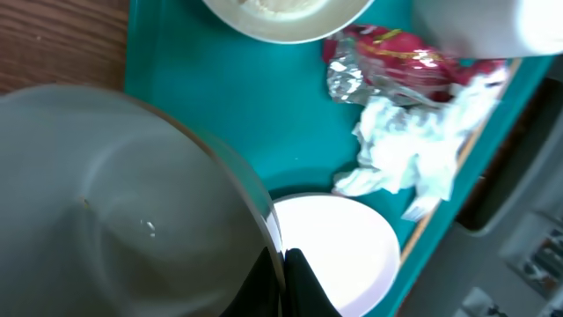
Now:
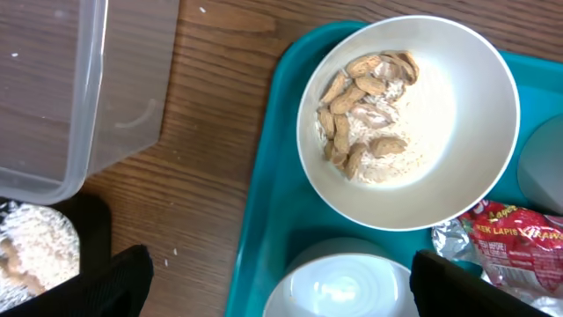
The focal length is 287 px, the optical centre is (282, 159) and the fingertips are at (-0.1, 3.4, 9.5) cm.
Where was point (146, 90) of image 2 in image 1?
out of view
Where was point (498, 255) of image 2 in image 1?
[377, 69]
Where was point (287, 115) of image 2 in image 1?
out of view
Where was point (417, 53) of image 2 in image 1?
out of view
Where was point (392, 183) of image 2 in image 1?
[292, 14]
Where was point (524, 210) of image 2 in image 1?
[406, 34]
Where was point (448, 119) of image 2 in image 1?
out of view
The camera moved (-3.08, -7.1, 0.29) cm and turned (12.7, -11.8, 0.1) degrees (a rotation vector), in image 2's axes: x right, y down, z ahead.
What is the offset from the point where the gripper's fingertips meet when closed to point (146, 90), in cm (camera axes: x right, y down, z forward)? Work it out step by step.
Match in image 1: out of view, so can't triangulate
Depth ≈ 17.7 cm
Right of the camera = (x - centre x) * depth / focal length = (146 - 282) * 17.7 / 287 = -8.4 cm
Down from the camera = (y - centre y) * depth / focal length = (90 - 159) * 17.7 / 287 = -4.3 cm
From the fingertips = (right, down, depth) - fingertips = (-8.4, -4.3, 17.7) - (-0.1, 3.4, 9.5) = (-8.3, -7.7, 8.2) cm
Would closing now pinch that exact spot? no
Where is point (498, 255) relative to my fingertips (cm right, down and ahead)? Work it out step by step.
Match in image 1: (377, 69)
Lens distortion: small
With the camera's turn undone = (377, 69) rotated by (-12.7, 11.8, -0.1) degrees = (442, 130)
Shift in y = 130 - 255 = -125 px
Pixels from centre = 130 - 159 = -29 px
Depth = (focal length * move down - pixels from centre * move ahead) / shift = (287 * (-7.1) - (-29) * 0.29) / (-125) = (-2037.7 - (-8.41)) / (-125) = -2029.29 / (-125) = 16.2 cm
Right of the camera ≈ 12.4 cm
Down from the camera ≈ 5.5 cm
From the fingertips = (right, down, depth) - fingertips = (12.4, 5.5, 16.2) - (-0.1, 3.4, 9.5) = (12.5, 2.1, 6.7) cm
Would closing now pinch that exact spot? no
